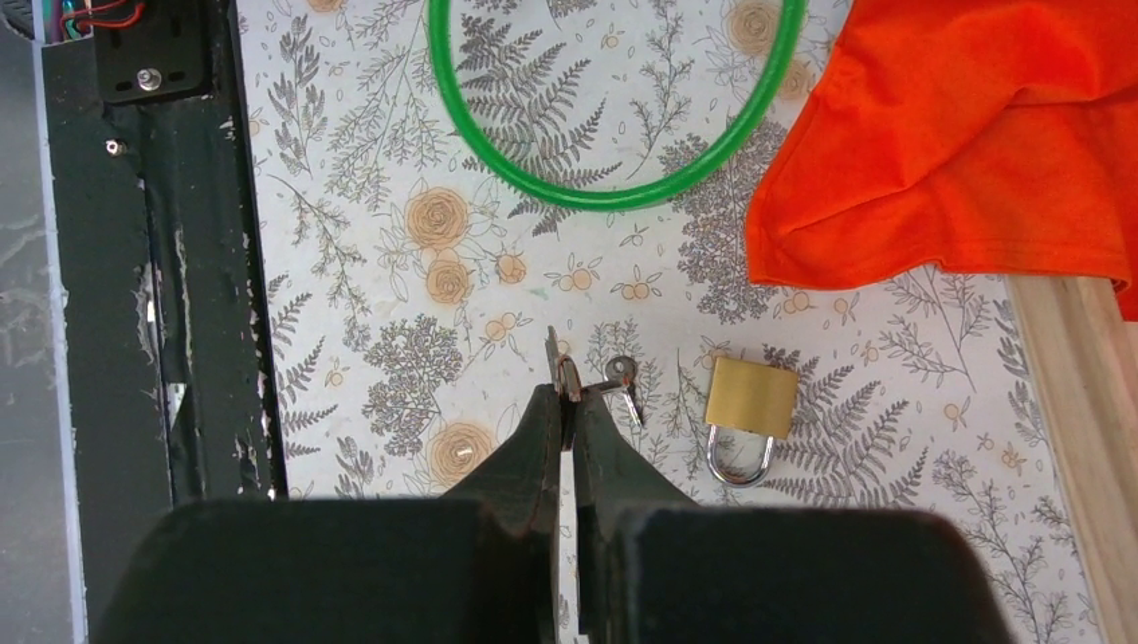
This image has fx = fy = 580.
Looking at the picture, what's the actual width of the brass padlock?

0.047 m

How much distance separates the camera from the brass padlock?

0.325 m

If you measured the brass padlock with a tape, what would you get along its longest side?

0.072 m

